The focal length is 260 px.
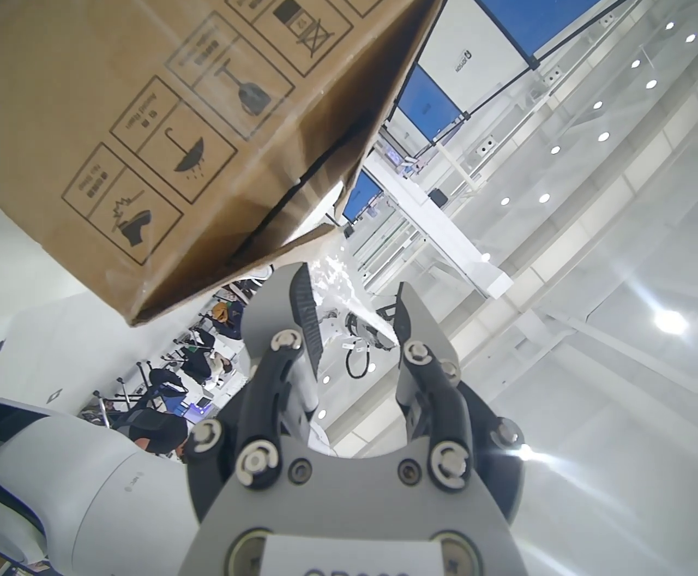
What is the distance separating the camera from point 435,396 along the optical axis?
7.5cm

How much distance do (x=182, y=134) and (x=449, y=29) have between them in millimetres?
3494

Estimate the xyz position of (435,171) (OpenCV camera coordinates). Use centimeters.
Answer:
(166.8, -242.7, 538.6)

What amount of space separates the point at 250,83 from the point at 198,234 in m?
0.073

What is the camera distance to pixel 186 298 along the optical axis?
0.156m

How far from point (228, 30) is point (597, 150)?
648.5 cm

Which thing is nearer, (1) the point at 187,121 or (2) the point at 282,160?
(1) the point at 187,121

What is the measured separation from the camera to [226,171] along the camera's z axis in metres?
0.119

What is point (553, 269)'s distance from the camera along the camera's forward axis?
4.774 meters

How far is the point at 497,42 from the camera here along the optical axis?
7.038ft

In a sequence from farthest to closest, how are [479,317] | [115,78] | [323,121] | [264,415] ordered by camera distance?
1. [479,317]
2. [323,121]
3. [115,78]
4. [264,415]

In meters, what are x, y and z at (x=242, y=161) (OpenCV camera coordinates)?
(-0.053, -0.059, 0.119)

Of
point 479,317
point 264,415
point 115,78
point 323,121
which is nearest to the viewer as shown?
point 264,415

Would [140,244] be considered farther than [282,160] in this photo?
No

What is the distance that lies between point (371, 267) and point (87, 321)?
5636mm

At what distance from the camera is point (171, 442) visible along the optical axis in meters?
2.640

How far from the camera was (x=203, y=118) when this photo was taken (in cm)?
11.3

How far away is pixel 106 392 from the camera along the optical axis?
108.07 inches

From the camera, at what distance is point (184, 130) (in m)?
0.113

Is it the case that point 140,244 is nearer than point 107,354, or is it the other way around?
point 140,244

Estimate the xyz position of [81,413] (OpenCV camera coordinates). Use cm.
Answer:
(-295.9, 134.9, 257.8)

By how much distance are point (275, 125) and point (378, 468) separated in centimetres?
13.8

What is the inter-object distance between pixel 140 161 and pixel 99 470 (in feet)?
1.945
